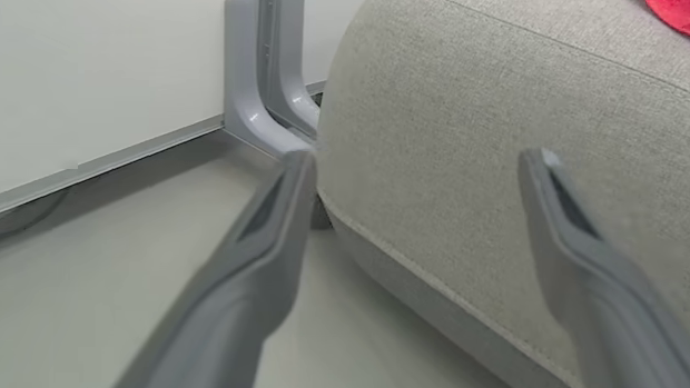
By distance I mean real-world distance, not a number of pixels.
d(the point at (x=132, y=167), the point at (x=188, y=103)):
12.8 cm
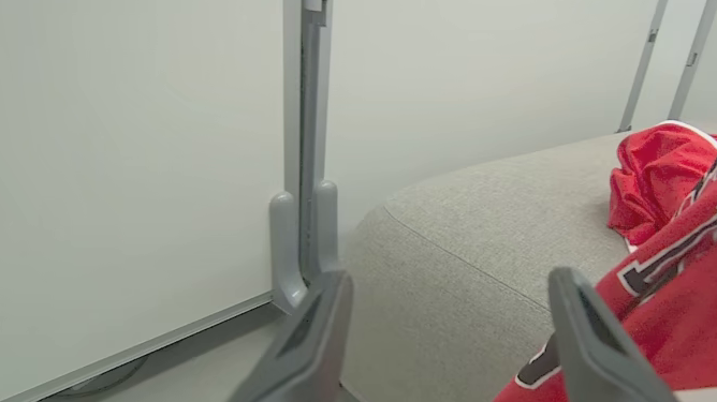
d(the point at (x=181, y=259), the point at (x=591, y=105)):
104.2 cm
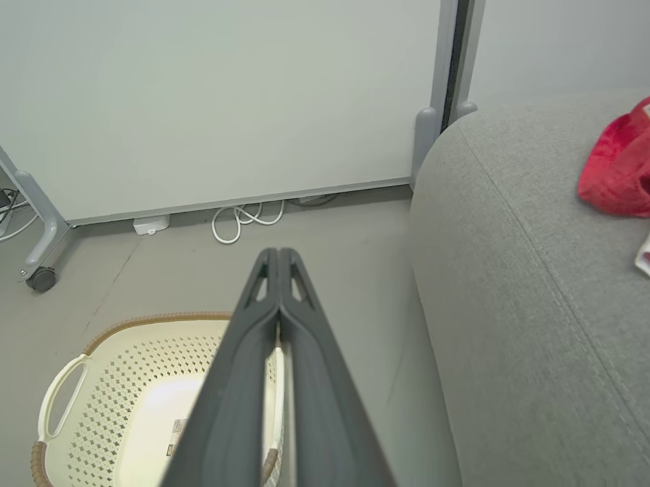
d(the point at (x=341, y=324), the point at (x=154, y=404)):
34.2 cm
